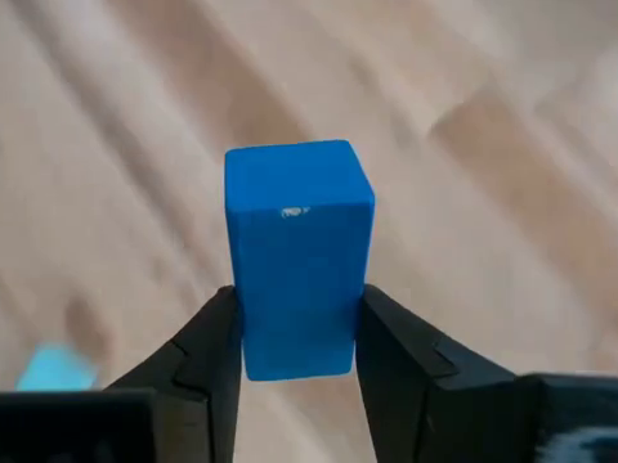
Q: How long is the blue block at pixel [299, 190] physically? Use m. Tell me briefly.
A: It comes to about 0.057 m.
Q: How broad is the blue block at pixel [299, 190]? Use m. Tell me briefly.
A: Close to 0.028 m.
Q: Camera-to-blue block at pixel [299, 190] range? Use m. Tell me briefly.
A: I'd estimate 0.083 m.
